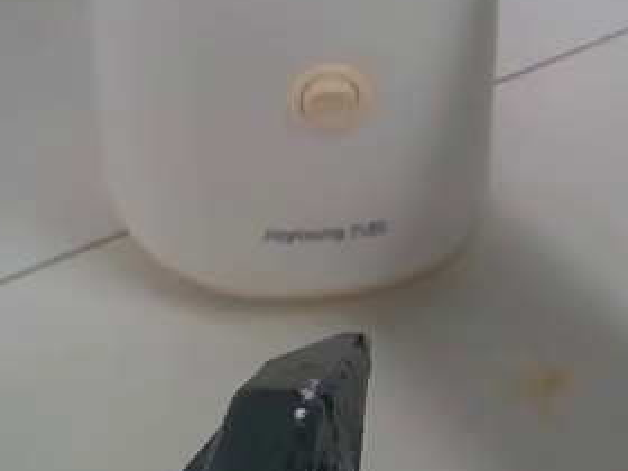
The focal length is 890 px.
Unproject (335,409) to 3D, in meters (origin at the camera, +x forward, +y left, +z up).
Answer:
(0.083, -0.002, -0.016)

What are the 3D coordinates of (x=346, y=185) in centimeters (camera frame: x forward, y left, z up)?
(27.8, -1.1, 1.5)

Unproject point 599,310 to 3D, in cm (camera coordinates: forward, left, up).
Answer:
(29.2, -9.7, -2.5)

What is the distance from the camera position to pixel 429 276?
1.000 feet

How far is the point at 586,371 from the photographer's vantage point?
0.888 feet

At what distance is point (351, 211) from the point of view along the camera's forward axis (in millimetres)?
284

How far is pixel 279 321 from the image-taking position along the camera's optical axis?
0.958ft

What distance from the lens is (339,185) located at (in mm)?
278

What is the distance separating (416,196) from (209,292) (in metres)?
0.076

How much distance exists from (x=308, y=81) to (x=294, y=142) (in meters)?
0.020

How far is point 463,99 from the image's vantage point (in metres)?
0.276

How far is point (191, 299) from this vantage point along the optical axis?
30.0 cm

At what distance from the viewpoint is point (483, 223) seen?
325 mm

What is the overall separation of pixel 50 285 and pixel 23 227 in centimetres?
3.2

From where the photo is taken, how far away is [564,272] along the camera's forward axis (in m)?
0.306
